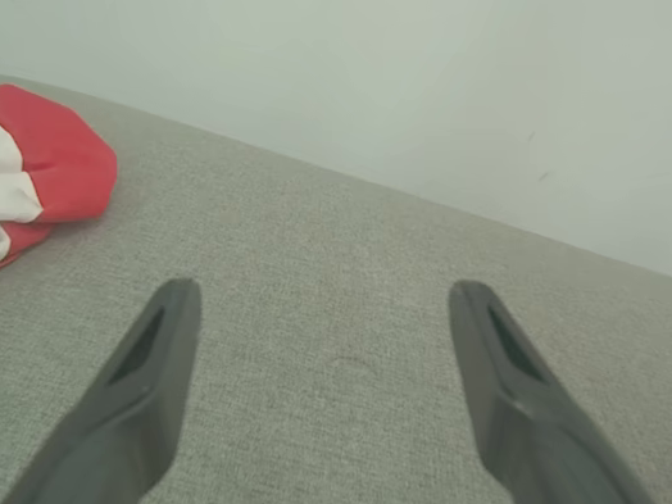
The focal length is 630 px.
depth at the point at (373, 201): 43.6 cm
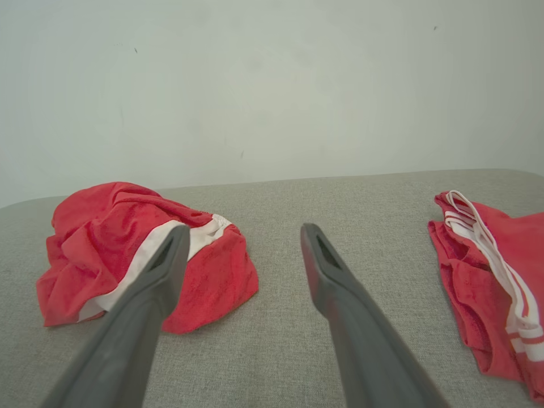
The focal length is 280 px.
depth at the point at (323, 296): 8.4 cm
